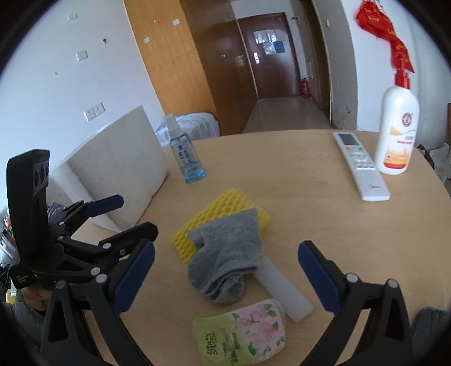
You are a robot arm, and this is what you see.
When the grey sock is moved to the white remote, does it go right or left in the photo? Right
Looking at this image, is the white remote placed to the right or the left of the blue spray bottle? Right
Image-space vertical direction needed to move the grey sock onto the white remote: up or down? Up
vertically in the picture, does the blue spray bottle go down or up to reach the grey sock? Down
